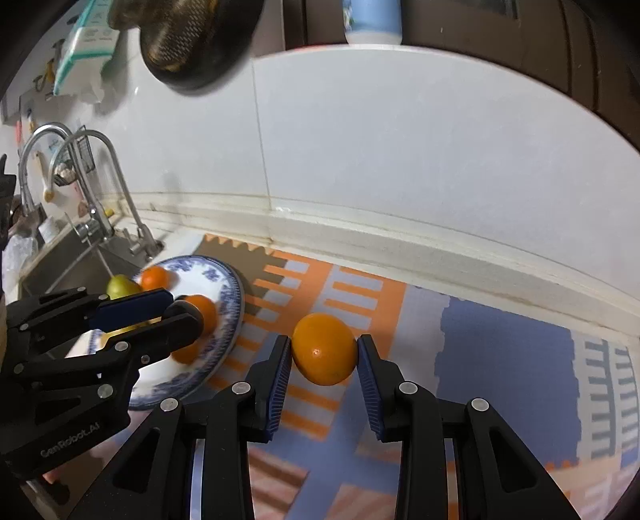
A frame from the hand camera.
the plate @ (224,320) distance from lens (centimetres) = 22.4
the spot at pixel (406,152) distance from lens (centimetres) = 20.8
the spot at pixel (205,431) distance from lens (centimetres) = 6.2
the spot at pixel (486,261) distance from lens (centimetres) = 22.8
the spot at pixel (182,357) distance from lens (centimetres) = 18.7
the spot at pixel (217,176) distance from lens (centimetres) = 31.7
